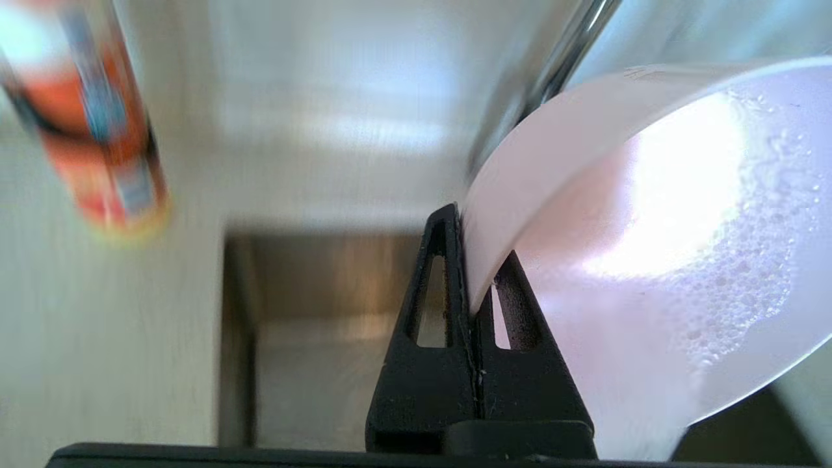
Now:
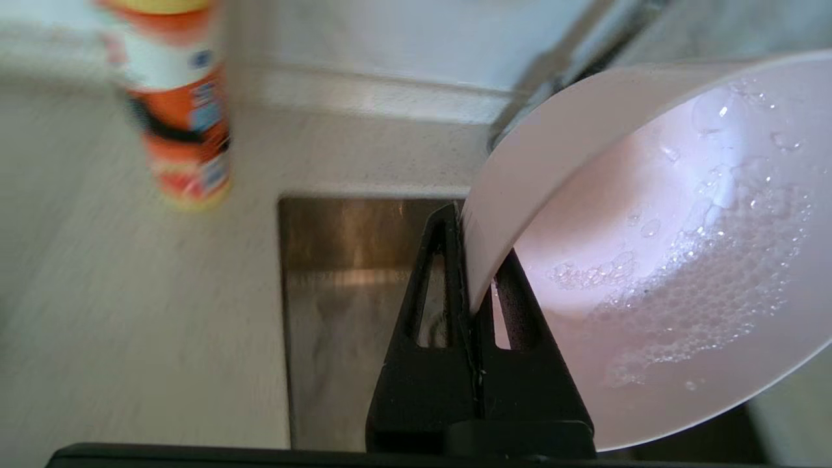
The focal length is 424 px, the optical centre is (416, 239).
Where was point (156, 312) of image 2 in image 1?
[61, 356]
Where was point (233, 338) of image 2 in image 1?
[154, 383]
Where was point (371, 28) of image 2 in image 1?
[324, 45]
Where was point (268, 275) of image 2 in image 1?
[206, 308]
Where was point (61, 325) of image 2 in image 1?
out of view
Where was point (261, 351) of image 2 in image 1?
[189, 397]
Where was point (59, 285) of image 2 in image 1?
out of view
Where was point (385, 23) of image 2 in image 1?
[338, 39]
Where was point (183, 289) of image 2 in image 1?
[100, 327]
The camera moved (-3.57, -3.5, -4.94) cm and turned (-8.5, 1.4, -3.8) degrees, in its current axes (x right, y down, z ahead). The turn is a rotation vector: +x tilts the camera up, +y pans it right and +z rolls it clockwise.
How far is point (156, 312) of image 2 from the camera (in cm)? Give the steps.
In image 1: (61, 356)
Lens distortion: small
With the camera's turn undone = (61, 356) rotated by (8.5, -1.4, 3.8) degrees = (47, 269)
Disparity in x = 47 − 156 = -109 px
Pixels from centre = 47 − 416 = -369 px
Depth = (focal length × move right − pixels from centre × move ahead) / disparity = (424 × (-3.57) − (-369) × (-4.94)) / (-109) = (-1513.68 − 1822.86) / (-109) = -3336.54 / (-109) = 30.6 cm
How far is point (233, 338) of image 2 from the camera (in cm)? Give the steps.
In image 1: (154, 383)
Lens distortion: small
With the camera's turn undone = (154, 383) rotated by (8.5, -1.4, 3.8) degrees = (142, 300)
Disparity in x = 142 − 233 = -91 px
Pixels from centre = 142 − 416 = -274 px
Depth = (focal length × move right − pixels from centre × move ahead) / disparity = (424 × (-3.57) − (-274) × (-4.94)) / (-91) = (-1513.68 − 1353.56) / (-91) = -2867.24 / (-91) = 31.5 cm
